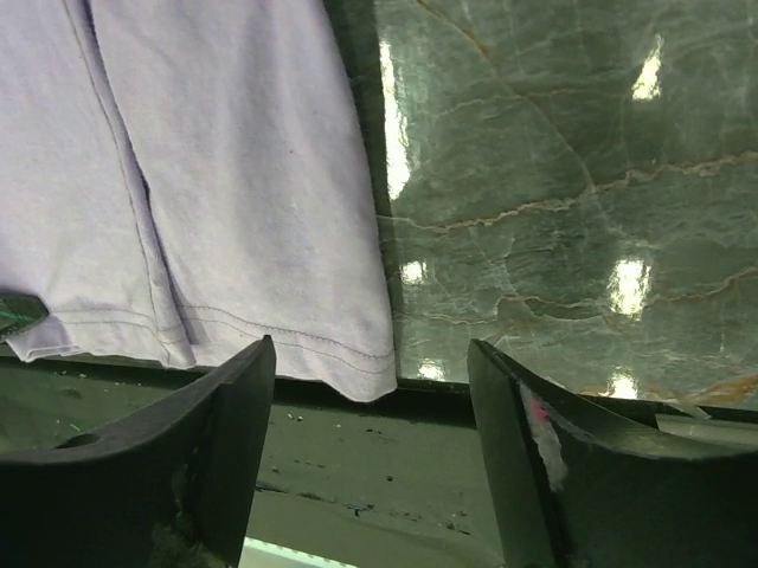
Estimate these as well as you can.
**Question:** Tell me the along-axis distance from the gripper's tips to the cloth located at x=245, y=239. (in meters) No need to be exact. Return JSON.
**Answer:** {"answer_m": 0.05}

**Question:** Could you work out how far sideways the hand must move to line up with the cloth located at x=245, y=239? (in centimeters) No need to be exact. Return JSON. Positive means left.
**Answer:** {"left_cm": 5}

